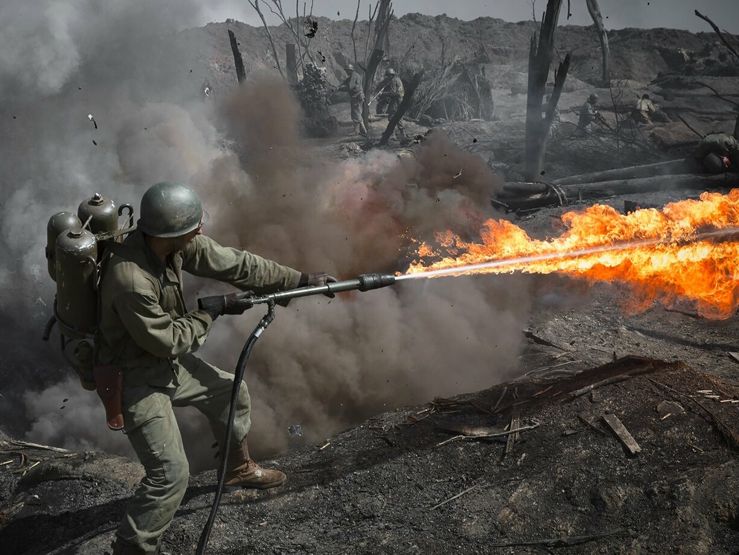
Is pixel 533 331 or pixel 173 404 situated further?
pixel 533 331

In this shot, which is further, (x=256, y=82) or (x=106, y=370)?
(x=256, y=82)

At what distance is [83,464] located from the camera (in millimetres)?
5201

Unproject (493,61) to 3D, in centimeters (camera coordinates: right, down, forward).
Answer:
(954, -1688, 5220)

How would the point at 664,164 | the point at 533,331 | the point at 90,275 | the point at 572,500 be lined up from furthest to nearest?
the point at 664,164 > the point at 533,331 > the point at 572,500 > the point at 90,275

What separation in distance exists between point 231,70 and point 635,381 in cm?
4469

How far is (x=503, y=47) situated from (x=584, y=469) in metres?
53.7

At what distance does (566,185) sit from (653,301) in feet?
29.6

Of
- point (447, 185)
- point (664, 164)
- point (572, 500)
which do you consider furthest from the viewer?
point (664, 164)

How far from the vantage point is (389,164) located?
11.8 meters

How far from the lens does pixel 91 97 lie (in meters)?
13.1

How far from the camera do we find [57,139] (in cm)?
1210

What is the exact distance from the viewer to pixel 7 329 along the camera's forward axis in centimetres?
936

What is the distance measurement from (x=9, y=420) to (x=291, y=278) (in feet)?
17.4

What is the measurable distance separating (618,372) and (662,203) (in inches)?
464

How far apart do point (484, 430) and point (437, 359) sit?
9.54ft

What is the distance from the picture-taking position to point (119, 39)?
14.6 metres

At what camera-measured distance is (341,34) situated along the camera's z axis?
2095 inches

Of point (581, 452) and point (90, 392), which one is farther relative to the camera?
point (90, 392)

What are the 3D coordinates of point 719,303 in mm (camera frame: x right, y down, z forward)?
(4811, 371, 9438)

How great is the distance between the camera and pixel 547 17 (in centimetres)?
1751

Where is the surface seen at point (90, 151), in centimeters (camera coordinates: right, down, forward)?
(-523, -235, 1164)

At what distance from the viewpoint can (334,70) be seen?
48619 millimetres
